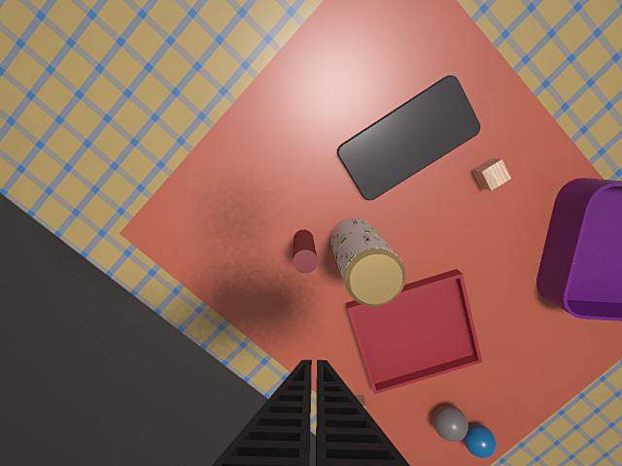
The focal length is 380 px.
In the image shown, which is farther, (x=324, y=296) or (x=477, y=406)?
(x=477, y=406)

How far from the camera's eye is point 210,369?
154.4cm

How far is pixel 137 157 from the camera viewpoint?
417 mm

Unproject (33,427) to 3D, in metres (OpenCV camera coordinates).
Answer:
(-1.154, 0.811, 1.575)

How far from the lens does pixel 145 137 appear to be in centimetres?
41.2

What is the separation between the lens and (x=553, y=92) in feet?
1.374

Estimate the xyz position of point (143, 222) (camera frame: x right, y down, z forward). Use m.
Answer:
(-0.192, -0.012, 0.434)

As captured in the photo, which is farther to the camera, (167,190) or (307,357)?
(307,357)

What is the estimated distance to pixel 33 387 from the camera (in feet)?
5.024

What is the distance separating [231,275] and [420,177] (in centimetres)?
24.9

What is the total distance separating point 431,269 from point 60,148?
1.458 ft

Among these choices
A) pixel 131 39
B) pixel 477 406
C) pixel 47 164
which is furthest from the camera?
pixel 477 406

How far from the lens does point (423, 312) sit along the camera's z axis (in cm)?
47.3

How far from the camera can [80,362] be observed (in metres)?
1.513

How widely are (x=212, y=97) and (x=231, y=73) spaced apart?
33 mm

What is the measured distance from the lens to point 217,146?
1.369 ft

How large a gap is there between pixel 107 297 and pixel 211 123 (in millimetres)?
1292
